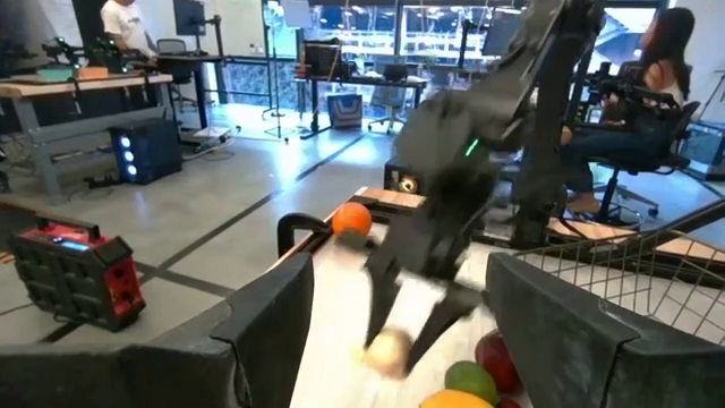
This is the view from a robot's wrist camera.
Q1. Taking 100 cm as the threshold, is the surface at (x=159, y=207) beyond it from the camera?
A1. yes

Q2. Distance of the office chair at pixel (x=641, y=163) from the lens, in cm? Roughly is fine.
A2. 183

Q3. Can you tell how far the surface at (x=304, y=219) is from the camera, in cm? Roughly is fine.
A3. 69

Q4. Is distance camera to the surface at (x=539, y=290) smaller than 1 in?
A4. no

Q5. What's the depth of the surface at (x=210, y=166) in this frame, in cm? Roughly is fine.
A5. 364

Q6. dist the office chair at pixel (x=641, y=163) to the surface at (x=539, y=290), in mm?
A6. 2225

